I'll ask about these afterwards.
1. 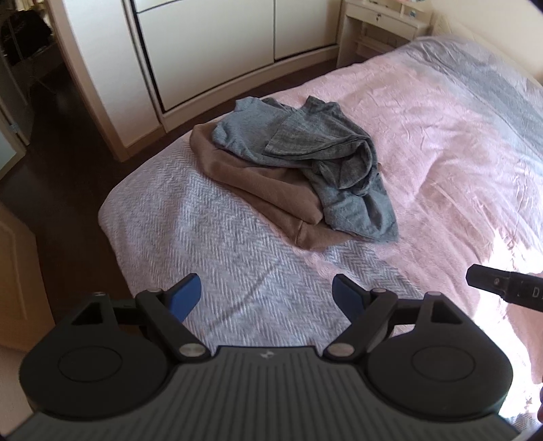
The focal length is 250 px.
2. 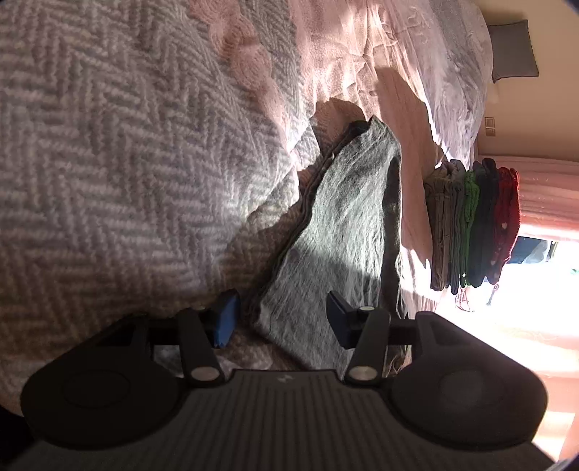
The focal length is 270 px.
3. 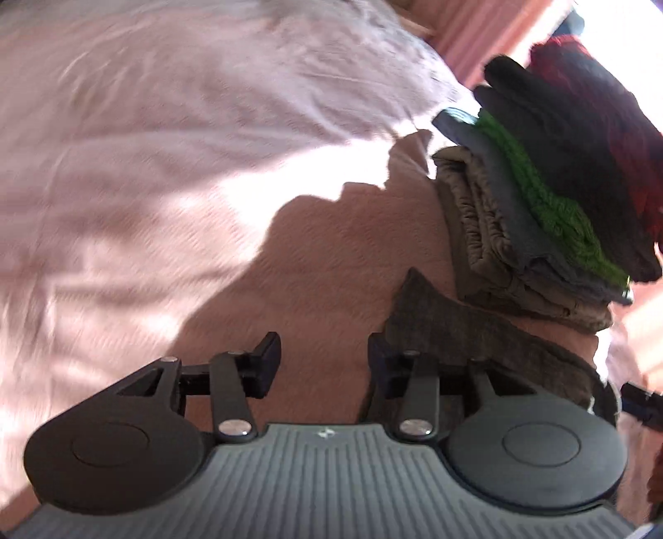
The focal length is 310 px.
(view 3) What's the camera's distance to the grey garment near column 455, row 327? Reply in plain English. The camera is 8.3 in from the grey garment near column 455, row 327.
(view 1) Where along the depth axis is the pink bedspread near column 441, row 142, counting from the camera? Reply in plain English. Depth: 22.7 in.
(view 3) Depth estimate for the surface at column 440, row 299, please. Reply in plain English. 8.6 in or so.
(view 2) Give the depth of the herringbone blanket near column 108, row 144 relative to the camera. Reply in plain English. Around 3.2 in.
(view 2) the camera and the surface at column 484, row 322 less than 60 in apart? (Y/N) Y
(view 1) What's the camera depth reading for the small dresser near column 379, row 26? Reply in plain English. The camera is 50.6 in from the small dresser near column 379, row 26.
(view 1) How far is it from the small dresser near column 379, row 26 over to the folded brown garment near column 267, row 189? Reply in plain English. About 68.8 in.
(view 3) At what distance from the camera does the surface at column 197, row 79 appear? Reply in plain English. I'd say 9.1 in.
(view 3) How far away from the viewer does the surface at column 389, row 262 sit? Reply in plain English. Estimated at 8.7 in.
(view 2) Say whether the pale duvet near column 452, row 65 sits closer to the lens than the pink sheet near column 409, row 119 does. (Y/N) N
